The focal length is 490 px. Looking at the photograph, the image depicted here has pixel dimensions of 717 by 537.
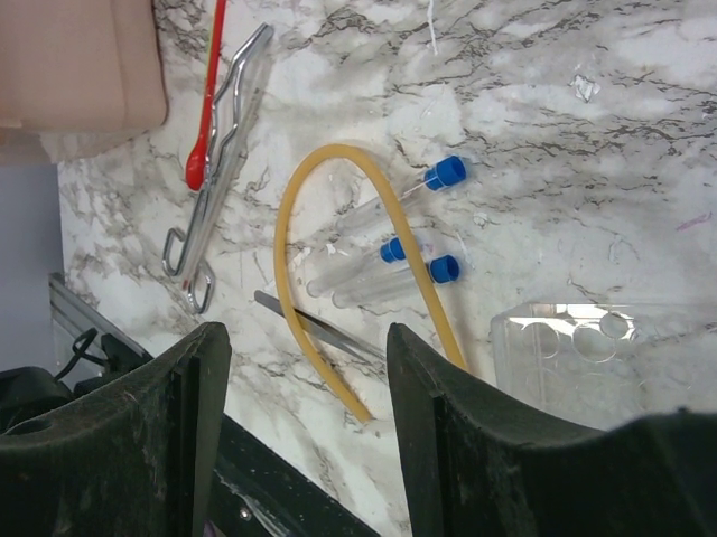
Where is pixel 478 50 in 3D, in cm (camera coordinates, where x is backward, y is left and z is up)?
(-22.5, -5.4, 9.9)

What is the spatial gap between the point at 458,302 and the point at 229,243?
19.7 centimetres

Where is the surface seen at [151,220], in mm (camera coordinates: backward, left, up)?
(-449, 197, 45)

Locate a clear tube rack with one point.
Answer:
(607,347)

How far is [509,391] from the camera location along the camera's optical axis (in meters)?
0.240

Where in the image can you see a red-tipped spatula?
[204, 112]

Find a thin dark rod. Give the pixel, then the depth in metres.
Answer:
(333, 333), 0.313 metres

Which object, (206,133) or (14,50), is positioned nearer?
(14,50)

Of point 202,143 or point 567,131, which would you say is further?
point 202,143

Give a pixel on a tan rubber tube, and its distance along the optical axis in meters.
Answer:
(283, 216), 0.320 meters

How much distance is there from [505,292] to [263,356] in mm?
201

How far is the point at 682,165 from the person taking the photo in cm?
18.4

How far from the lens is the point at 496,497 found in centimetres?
5.5

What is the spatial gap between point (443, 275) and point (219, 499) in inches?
13.07

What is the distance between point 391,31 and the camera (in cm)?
25.2

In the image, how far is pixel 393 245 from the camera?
0.850ft

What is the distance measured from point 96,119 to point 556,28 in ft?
1.021

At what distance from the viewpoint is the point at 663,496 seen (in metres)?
0.033

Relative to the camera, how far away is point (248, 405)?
1.280 ft

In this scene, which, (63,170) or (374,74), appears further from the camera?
(63,170)

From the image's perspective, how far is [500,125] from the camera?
0.735 feet
